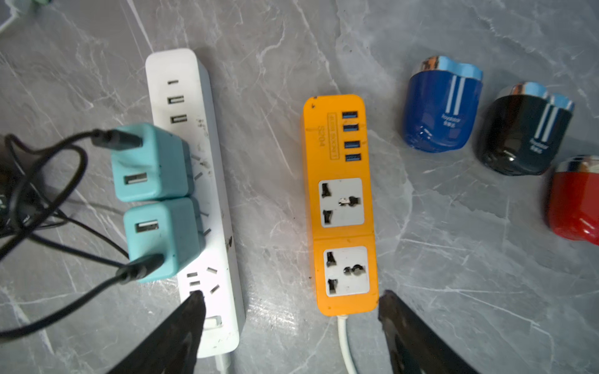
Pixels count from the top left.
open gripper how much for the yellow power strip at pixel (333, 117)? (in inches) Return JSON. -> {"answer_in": 2.0}
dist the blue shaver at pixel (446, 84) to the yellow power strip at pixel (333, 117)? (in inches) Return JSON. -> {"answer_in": 3.6}
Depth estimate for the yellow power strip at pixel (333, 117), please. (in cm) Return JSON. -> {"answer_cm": 16.3}
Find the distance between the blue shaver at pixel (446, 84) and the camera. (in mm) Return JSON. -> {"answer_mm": 165}
